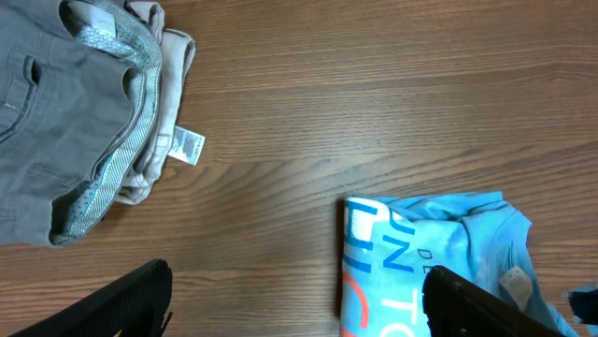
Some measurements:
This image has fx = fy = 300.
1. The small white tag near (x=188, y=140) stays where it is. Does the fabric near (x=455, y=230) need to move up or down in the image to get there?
Up.
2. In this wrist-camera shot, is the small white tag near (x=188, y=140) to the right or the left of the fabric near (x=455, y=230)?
Left.
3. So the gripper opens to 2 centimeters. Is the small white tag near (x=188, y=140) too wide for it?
Yes.
